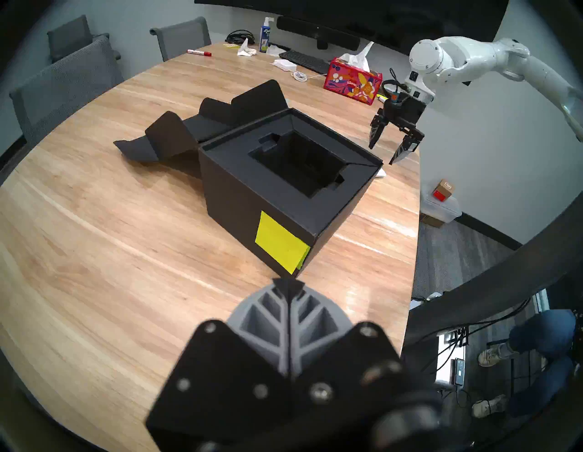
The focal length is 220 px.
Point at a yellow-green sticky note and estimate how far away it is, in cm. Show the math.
Location: (281, 246)
Edge pixels: (258, 228), (302, 262)
Size in the image = √((302 − 258)² + (262 − 228)²) = 56 px
Physical size ≈ 8.3 cm
Depth = focal length × physical size / size in the image = 220 × 8.3 / 56 = 32.6 cm
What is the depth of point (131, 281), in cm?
32.1
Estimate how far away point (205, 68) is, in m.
0.856
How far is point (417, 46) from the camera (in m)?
0.402
